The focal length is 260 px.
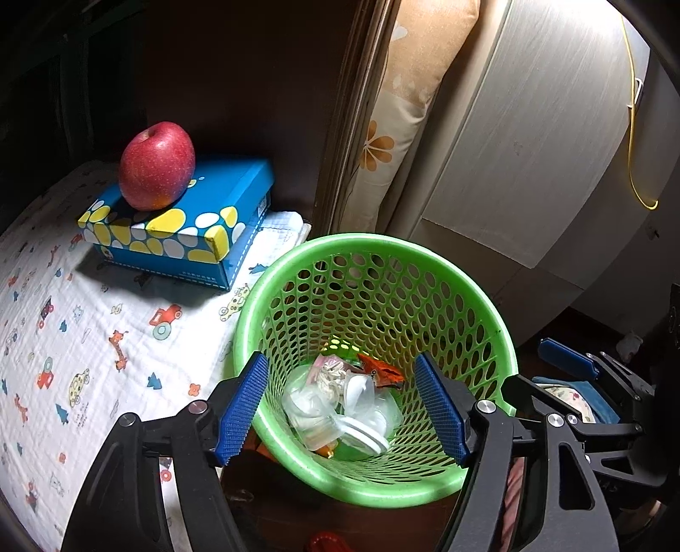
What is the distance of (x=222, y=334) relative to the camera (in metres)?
0.233

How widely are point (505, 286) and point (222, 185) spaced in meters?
0.767

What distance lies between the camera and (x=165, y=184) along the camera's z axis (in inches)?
7.37

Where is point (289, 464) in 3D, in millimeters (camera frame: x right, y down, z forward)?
(-31, 111, 136)

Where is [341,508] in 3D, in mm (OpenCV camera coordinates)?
(7, 615, 542)

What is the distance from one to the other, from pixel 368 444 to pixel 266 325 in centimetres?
22.5

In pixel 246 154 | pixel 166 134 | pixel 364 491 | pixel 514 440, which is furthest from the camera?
pixel 246 154

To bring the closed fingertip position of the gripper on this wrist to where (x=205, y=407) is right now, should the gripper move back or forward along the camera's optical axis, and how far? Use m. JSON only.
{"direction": "back", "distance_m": 0.059}

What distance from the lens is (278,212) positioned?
34.5 centimetres

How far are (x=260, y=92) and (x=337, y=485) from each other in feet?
1.234

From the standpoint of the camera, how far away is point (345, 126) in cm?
27.5

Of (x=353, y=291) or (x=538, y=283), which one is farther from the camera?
(x=538, y=283)

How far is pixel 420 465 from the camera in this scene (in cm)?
20.4

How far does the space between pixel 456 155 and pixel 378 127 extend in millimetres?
185

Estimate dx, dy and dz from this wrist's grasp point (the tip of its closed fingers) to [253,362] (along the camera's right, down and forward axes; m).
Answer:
(-0.037, -0.002, -0.023)

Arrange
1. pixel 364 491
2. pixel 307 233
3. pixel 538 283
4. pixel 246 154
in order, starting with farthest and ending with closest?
1. pixel 538 283
2. pixel 307 233
3. pixel 246 154
4. pixel 364 491

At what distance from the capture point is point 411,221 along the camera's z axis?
2.067 ft

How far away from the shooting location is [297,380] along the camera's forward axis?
395mm

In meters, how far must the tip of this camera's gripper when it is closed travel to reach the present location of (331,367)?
0.292

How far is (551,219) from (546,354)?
49.6 centimetres

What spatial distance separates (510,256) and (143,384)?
759 millimetres

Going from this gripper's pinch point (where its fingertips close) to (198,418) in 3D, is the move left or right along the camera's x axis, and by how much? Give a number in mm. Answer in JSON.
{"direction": "left", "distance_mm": 44}

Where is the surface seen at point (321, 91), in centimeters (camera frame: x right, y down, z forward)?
(-1.9, -21.4, 22.4)

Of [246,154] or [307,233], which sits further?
[307,233]

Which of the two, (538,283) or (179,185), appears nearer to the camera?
(179,185)

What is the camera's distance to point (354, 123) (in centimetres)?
28.9

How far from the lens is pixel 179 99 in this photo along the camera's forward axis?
233 mm
